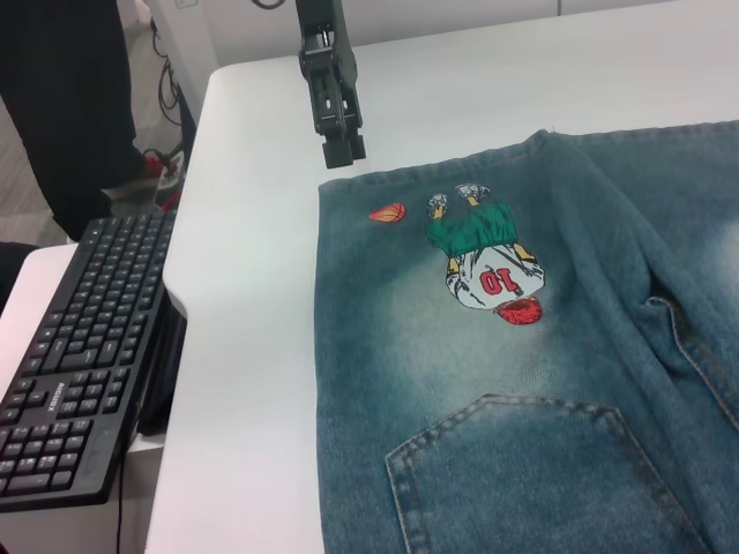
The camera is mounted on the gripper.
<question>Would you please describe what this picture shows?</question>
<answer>A blue denim item decorated with a cartoon figure and a basketball lies on a white table, with a black keyboard to the left and a black gripper part at the top.</answer>
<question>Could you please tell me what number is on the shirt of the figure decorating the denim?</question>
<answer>A red number 10</answer>
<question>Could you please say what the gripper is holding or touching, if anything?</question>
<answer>The gripper does not appear to be holding anything, though its black tip is close to the edge of the denim.</answer>
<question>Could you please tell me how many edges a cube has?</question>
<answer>A cube has twelve edges.</answer>
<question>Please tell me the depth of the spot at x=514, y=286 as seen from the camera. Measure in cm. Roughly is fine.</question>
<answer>Approximately 43 cm</answer>
